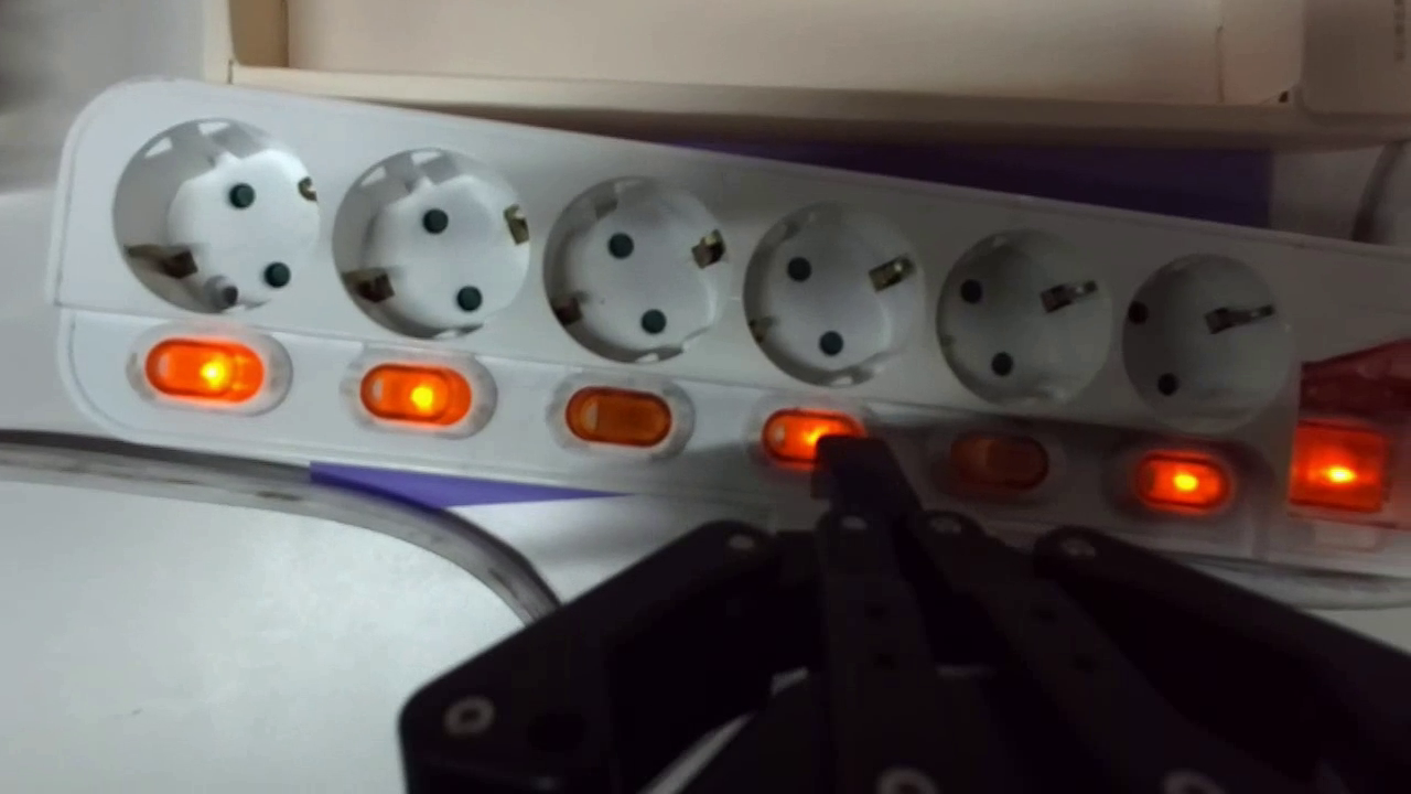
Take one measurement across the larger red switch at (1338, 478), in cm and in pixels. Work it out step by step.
Physical size ≈ 1.9 cm
Opposite edges: (1334, 510), (1346, 427)
Apparent size = √((1346 - 1334)² + (510 - 427)²) = 84 px
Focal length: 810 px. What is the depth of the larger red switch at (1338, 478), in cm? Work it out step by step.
Depth = focal length · physical size / apparent size = 810 · 1.9 / 84 = 18.3 cm
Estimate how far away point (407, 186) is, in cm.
17.3
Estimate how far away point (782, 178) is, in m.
0.17
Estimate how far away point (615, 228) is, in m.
0.17
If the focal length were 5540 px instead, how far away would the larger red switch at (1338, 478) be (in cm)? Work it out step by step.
Depth = focal length · physical size / apparent size = 5540 · 1.9 / 84 = 125.3 cm
